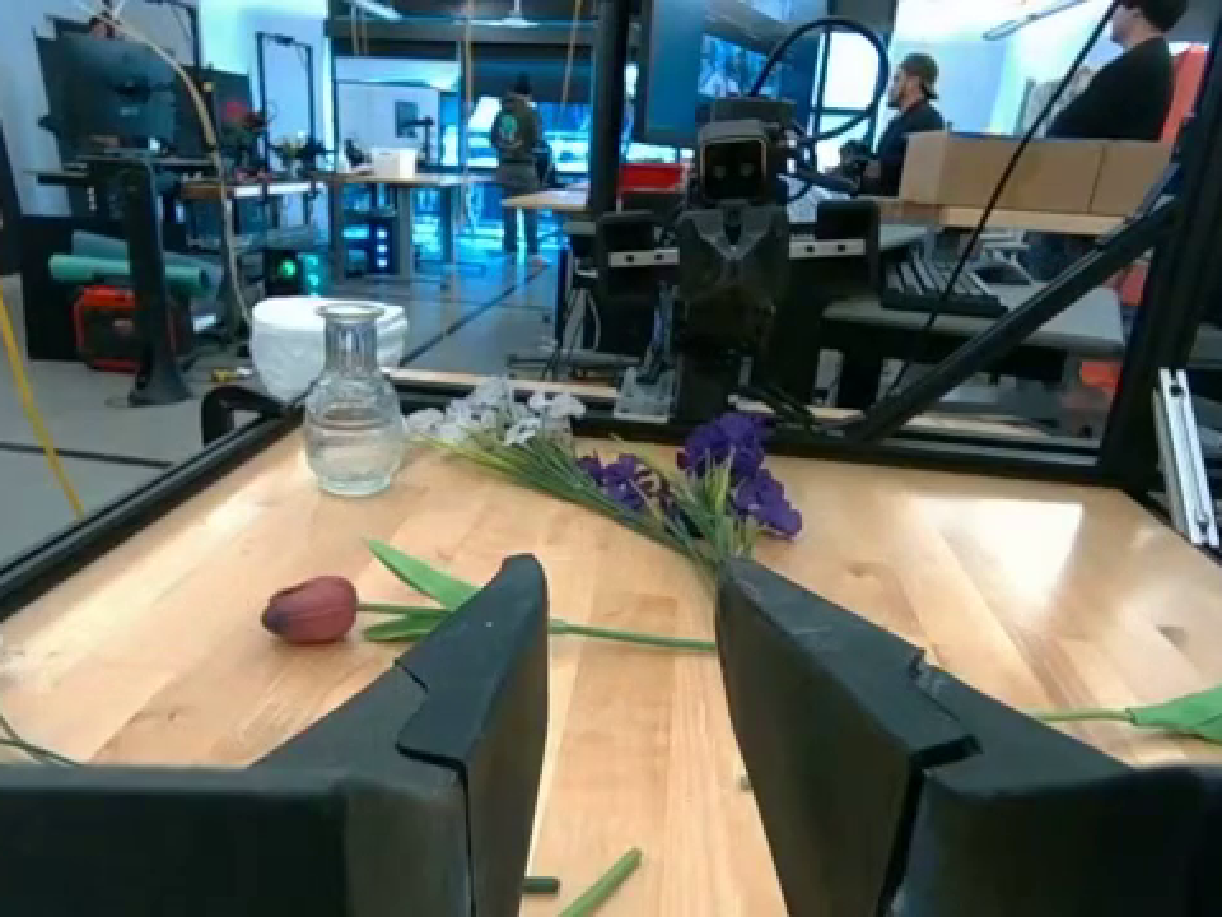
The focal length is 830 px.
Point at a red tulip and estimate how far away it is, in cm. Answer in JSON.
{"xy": [311, 612], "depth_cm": 41.0}
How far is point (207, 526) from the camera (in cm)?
54.6
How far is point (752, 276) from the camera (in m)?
0.527
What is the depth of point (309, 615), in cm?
40.9
